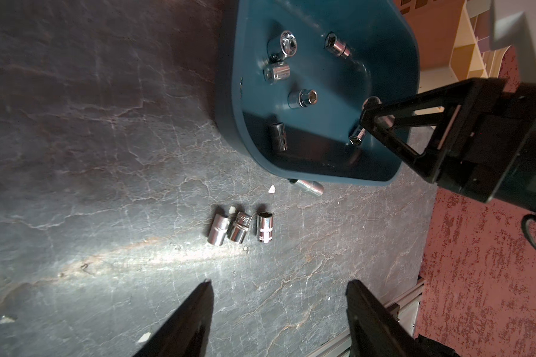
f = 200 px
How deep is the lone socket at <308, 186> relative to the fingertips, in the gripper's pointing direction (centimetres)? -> 13.8
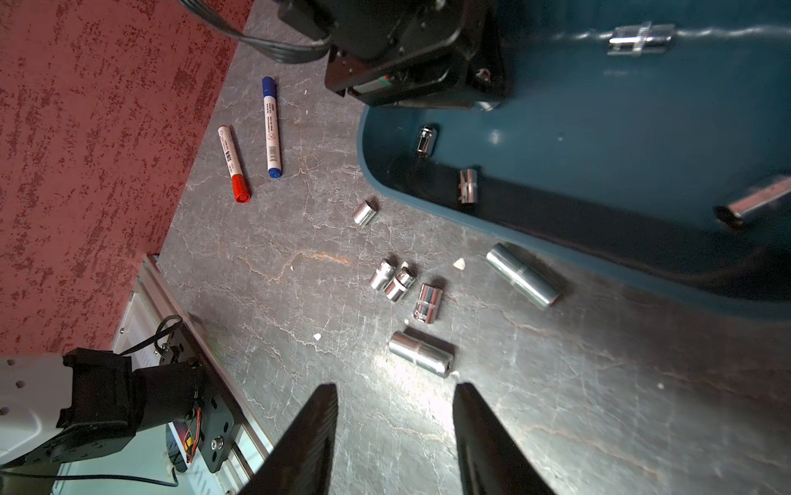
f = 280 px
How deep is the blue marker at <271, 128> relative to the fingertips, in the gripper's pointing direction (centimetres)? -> 32.3
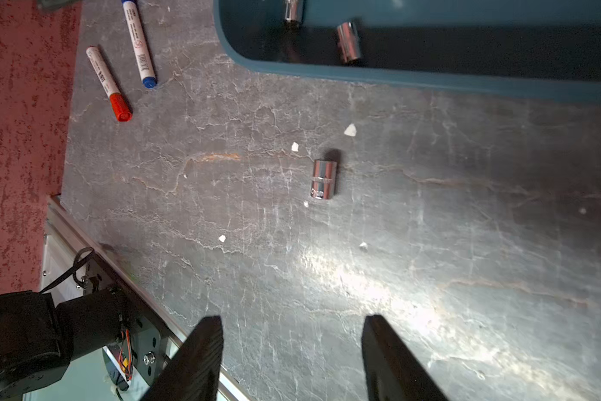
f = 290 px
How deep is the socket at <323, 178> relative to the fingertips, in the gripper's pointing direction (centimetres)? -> 11.6
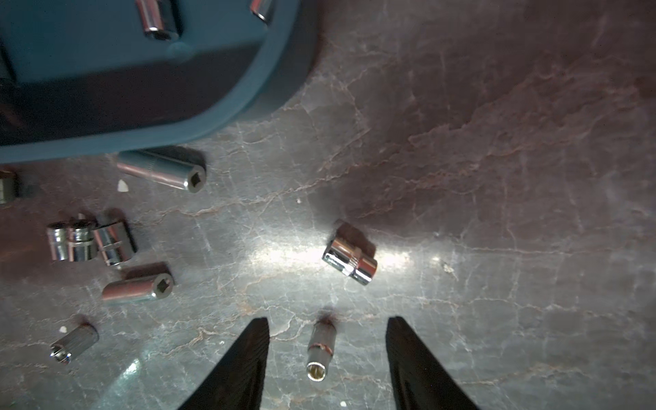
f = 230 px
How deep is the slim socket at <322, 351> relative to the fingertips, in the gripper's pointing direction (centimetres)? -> 2.4
